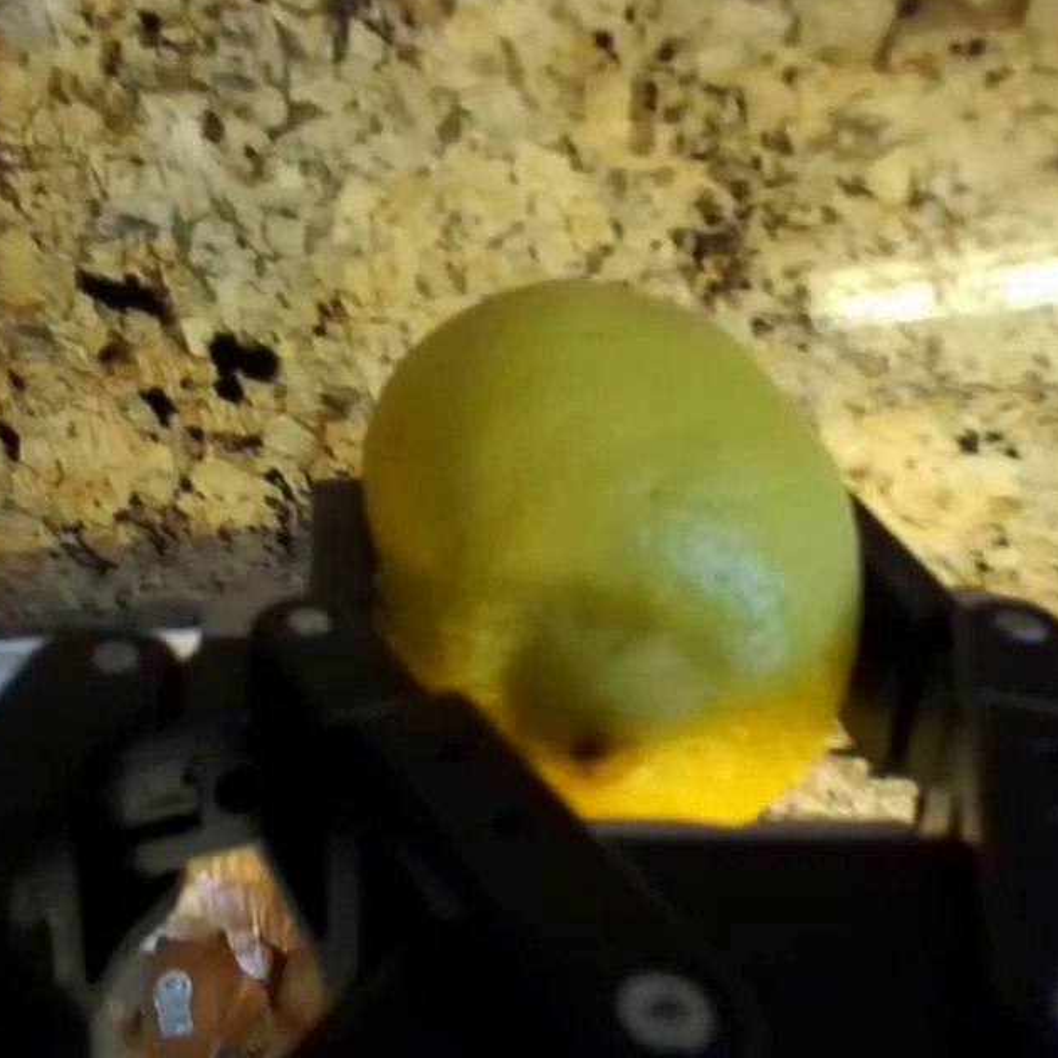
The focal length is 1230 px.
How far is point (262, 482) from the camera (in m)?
0.41
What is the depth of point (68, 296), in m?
0.39
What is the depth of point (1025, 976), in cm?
7.2
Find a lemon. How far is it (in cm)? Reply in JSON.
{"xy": [612, 514], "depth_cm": 12.6}
